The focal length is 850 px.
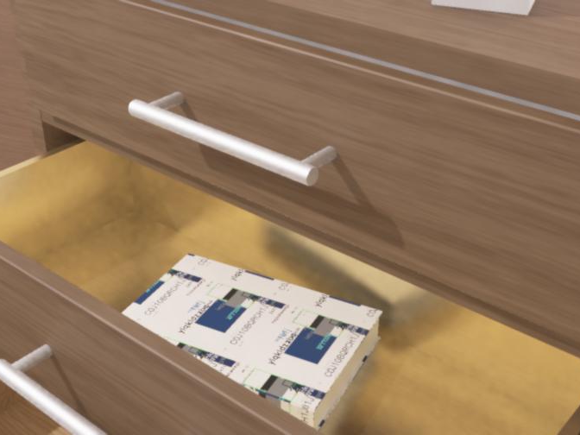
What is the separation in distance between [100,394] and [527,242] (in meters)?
0.271

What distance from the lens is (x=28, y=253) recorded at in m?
0.719

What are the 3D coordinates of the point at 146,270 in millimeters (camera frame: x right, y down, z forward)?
(-122, 45, 716)

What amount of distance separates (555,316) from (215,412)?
0.596 feet

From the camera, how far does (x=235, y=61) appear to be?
51.2 centimetres

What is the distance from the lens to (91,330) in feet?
1.621

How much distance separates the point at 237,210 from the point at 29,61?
7.93 inches

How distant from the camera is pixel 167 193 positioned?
2.482 feet

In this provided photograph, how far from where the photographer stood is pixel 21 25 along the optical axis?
64.8 centimetres

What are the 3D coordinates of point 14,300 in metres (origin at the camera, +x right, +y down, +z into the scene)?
(-0.178, 0.054, 0.547)

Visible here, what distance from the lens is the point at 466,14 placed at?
0.469 m

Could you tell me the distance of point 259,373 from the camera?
56.8 cm

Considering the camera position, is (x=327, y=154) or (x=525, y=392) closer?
(x=327, y=154)

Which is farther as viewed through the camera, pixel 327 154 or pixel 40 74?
pixel 40 74

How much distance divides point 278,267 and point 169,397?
24.5 centimetres

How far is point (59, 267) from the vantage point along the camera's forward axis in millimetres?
720

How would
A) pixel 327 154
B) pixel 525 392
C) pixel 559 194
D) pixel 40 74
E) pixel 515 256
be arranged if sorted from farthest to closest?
1. pixel 40 74
2. pixel 525 392
3. pixel 327 154
4. pixel 515 256
5. pixel 559 194
